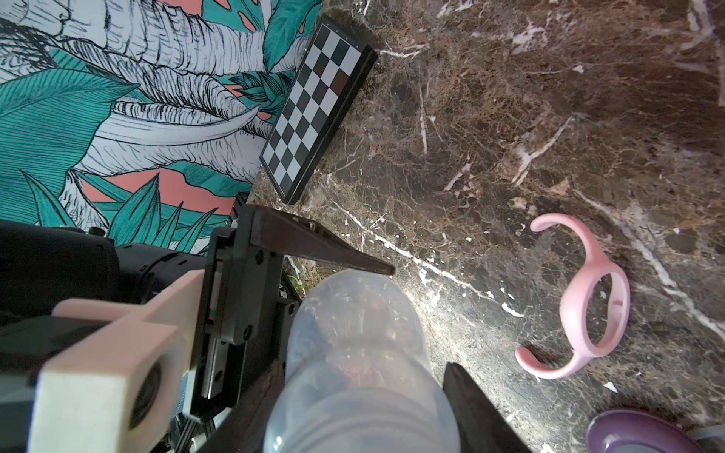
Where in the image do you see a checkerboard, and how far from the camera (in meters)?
x=314, y=106, 0.435 m
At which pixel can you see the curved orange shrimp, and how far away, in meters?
No curved orange shrimp in view.
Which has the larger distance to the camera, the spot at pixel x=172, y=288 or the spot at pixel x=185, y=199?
The spot at pixel x=185, y=199.
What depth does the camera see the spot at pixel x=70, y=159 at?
0.440 m.
